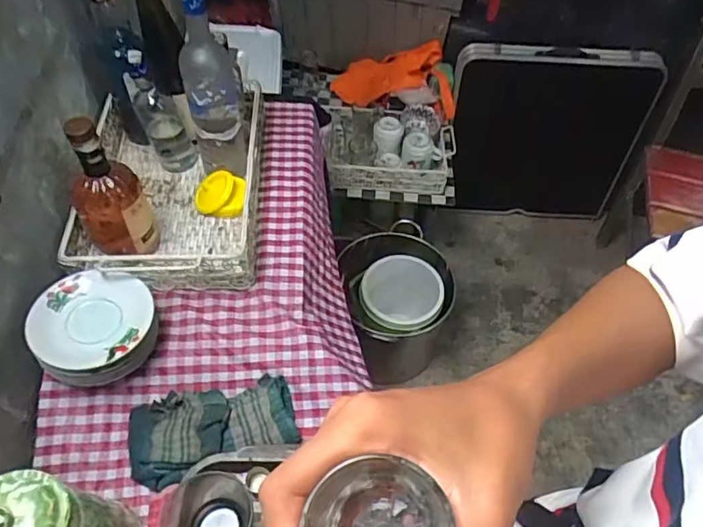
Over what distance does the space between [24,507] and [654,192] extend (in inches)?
62.67

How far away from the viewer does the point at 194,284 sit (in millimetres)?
815

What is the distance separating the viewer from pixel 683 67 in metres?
1.54

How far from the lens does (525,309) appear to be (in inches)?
69.29

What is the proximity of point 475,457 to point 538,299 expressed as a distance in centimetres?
168.8

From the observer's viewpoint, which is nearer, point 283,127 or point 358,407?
point 358,407

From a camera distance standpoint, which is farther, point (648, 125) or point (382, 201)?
point (648, 125)

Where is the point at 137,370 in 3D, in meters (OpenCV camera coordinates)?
(-0.293, 0.149, 0.756)

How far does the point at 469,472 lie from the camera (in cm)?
20.5

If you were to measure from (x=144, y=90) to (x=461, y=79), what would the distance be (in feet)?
3.42

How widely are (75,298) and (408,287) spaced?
0.95m

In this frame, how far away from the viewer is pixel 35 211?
751 millimetres

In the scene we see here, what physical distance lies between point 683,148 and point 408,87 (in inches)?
34.13

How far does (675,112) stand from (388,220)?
923 mm

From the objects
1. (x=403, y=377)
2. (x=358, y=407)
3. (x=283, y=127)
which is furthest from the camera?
(x=403, y=377)

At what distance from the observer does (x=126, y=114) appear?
38.13 inches

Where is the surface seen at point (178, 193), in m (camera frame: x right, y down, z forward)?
(-0.288, -0.116, 0.925)

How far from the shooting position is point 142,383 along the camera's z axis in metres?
0.75

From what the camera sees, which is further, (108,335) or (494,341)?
(494,341)

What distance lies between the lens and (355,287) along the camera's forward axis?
5.210 ft

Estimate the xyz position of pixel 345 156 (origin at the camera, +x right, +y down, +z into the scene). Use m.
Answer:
(-0.013, -0.281, 1.435)

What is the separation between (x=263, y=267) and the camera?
2.792ft

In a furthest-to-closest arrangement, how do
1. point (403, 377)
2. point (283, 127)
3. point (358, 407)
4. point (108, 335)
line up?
point (403, 377), point (283, 127), point (108, 335), point (358, 407)
